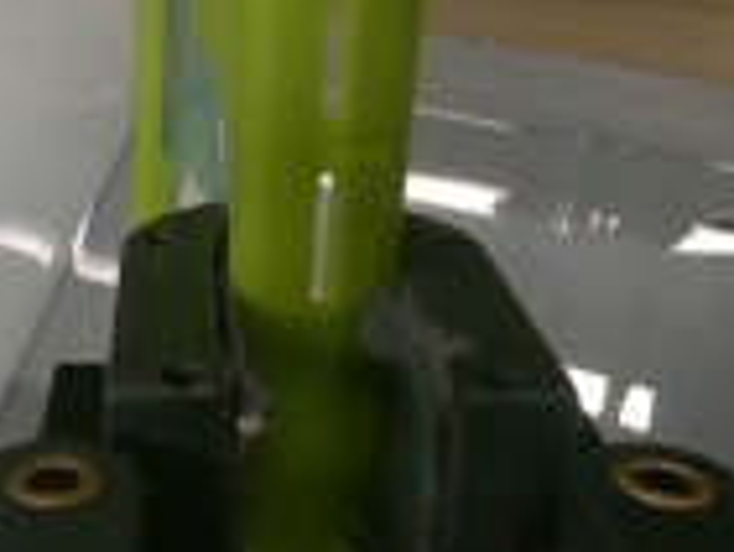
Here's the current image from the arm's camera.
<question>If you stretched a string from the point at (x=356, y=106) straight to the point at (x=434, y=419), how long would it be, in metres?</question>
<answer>0.024</answer>
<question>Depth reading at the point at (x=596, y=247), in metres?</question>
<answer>0.328</answer>
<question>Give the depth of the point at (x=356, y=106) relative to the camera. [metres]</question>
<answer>0.087</answer>
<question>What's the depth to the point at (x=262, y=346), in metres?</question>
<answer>0.091</answer>
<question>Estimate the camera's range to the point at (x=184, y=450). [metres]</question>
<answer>0.077</answer>
